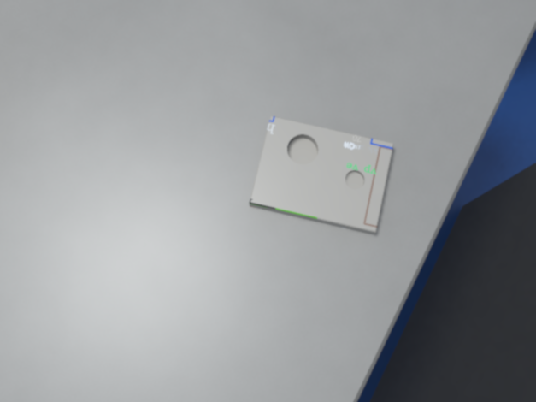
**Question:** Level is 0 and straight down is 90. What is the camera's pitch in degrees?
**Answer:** 79

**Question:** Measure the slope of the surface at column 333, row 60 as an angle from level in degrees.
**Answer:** 0

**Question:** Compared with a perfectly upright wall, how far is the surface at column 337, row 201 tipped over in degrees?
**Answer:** 90

